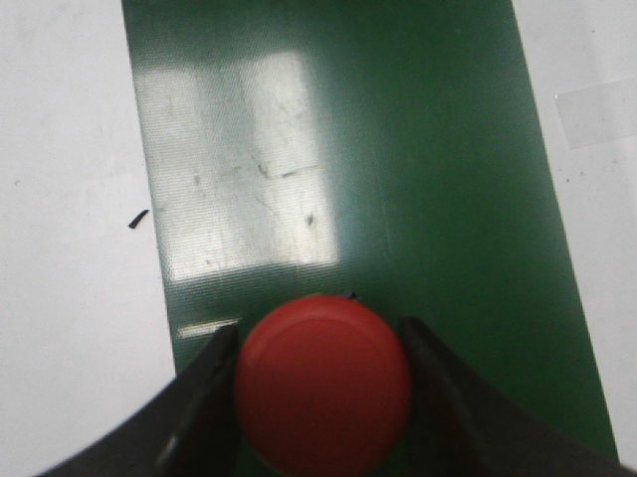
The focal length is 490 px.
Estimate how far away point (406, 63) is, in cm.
19.2
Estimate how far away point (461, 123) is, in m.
0.189
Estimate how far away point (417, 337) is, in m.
0.104
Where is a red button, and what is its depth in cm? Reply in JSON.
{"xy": [323, 380], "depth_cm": 9.8}
